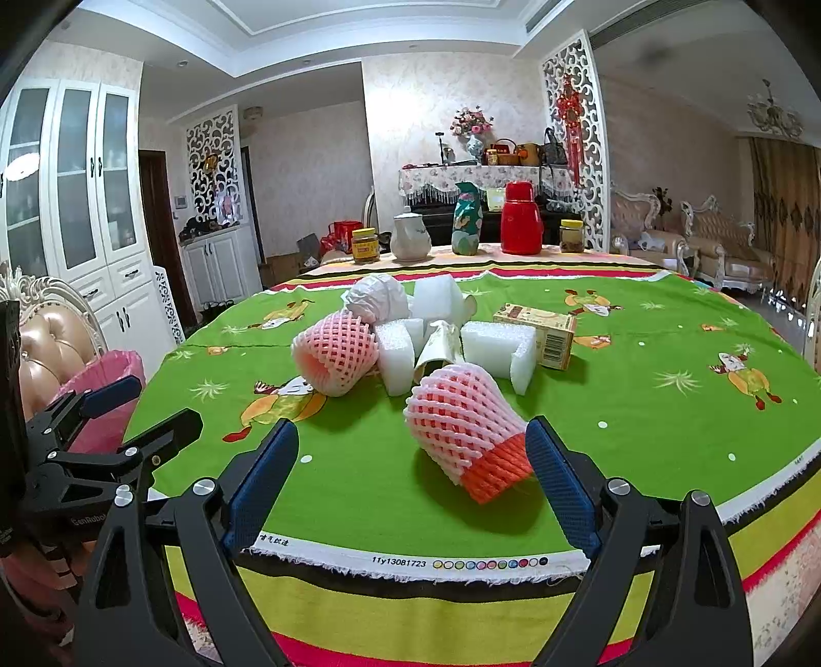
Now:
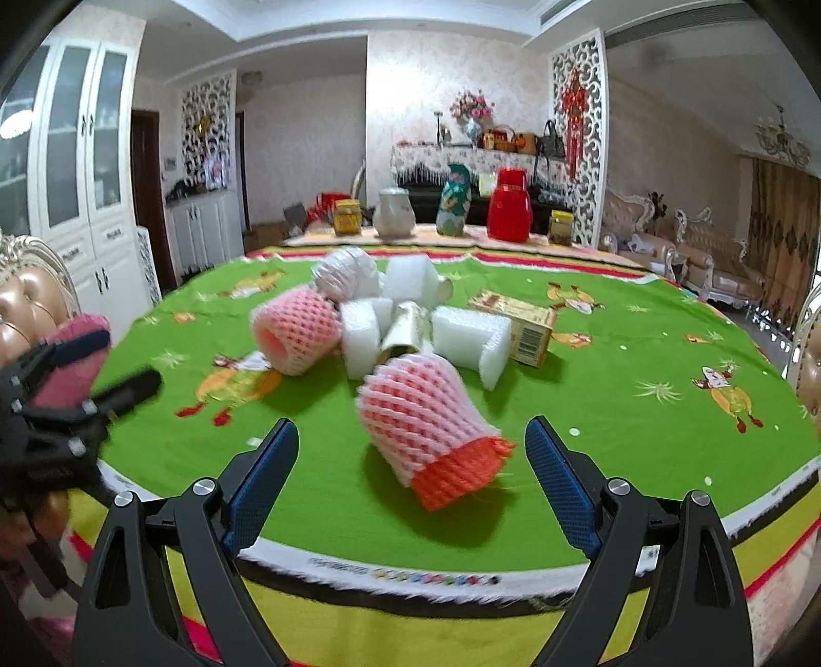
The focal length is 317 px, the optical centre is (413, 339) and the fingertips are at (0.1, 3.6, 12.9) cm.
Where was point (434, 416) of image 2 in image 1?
[477, 416]
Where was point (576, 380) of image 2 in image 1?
[599, 378]
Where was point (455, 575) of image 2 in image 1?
[506, 560]
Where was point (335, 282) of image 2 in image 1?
[367, 307]
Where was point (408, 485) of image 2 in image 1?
[457, 482]
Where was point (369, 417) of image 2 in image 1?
[418, 424]
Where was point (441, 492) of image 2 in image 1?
[488, 485]
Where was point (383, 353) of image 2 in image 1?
[418, 369]
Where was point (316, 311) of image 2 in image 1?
[355, 334]
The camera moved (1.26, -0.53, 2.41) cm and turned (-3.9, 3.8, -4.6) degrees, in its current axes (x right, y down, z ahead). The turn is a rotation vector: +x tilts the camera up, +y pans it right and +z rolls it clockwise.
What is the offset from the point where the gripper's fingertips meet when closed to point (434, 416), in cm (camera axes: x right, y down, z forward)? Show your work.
In image 1: (477, 416)
Lens distortion: too large to triangulate
Depth by eye: about 18.5 cm
Right of the camera = (x - centre x) * depth / focal length = (434 - 413) * 18.5 / 317 = 1.2 cm
Down from the camera = (y - centre y) * depth / focal length = (416 - 339) * 18.5 / 317 = 4.5 cm
From the fingertips = (right, down, depth) - fingertips = (1.2, 4.5, 18.5) - (0.1, 3.6, 12.9) = (1.1, 0.9, 5.6) cm
Would the fingertips close on that exact spot? no
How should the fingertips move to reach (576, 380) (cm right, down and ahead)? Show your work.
In image 1: (599, 378)
Lens distortion: too large to triangulate
Depth by eye: about 31.0 cm
Right of the camera: about 17.8 cm
Down from the camera: about 4.5 cm
From the fingertips = (right, down, depth) - fingertips = (17.8, 4.5, 31.0) - (0.1, 3.6, 12.9) = (17.7, 0.9, 18.1) cm
Would the fingertips close on that exact spot? no
